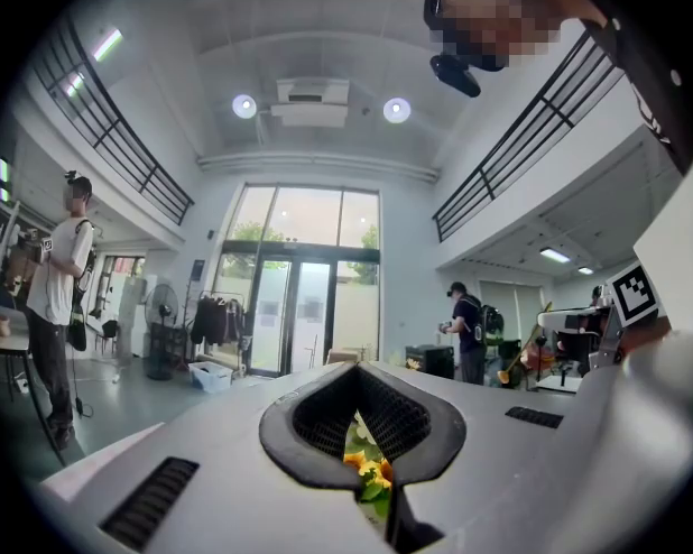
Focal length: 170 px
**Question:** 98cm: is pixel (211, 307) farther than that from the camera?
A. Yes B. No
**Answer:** A.

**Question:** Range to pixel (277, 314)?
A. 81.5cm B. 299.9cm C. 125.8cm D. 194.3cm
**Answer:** B.

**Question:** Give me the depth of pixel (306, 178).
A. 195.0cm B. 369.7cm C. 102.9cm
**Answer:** B.

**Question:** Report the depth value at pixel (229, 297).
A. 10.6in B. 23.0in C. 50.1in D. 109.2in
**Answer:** D.

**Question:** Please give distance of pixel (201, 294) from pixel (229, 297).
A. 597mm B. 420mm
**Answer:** A.

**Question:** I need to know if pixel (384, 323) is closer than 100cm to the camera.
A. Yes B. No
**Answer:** B.

